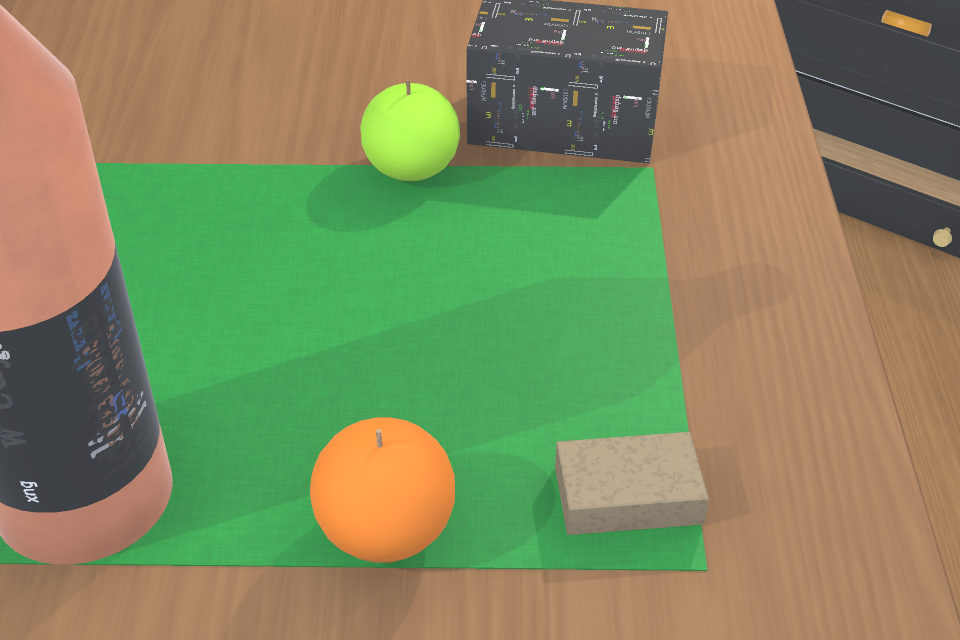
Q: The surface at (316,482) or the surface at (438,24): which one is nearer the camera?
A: the surface at (316,482)
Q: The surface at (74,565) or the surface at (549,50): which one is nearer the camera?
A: the surface at (74,565)
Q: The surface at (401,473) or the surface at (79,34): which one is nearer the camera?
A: the surface at (401,473)
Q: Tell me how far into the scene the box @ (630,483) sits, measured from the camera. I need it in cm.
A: 64.8cm
